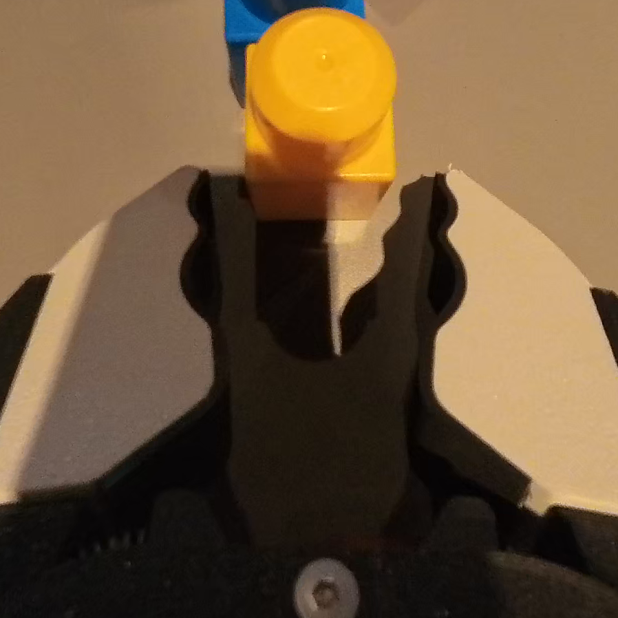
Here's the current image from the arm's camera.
[request] Judging from the image, how far is the yellow single-stud block seen at column 321, row 90 from point column 488, row 334?
a: 14.3 cm b: 7.0 cm c: 4.9 cm d: 10.0 cm
[reply] c: 4.9 cm
[request] Compute the depth of the yellow single-stud block seen at column 321, row 90 in camera coordinates.
a: 9.2 cm b: 4.9 cm
[reply] a: 9.2 cm
[request] Between point column 421, row 5 and point column 145, row 227, which is further from where the shot was taken?
a: point column 421, row 5 b: point column 145, row 227
[reply] a: point column 421, row 5
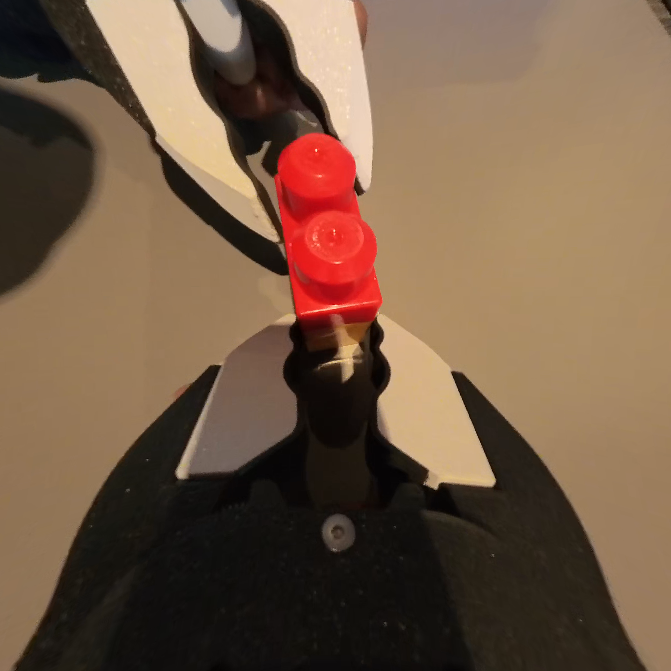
[request] Judging from the image, how far is the yellow block seen at column 328, row 336 from the red block seen at column 326, row 232?
a: 5.1 cm b: 24.9 cm c: 8.7 cm d: 14.7 cm
[reply] a: 5.1 cm
[request] Compute the depth of point column 527, row 301 in camera coordinates.
a: 28.2 cm b: 16.6 cm c: 9.7 cm d: 48.0 cm
[reply] b: 16.6 cm
[request] Between the red block seen at column 326, row 232 and the yellow block seen at column 328, row 336, which is further from where the shot was taken?
a: the red block b: the yellow block
[reply] b: the yellow block
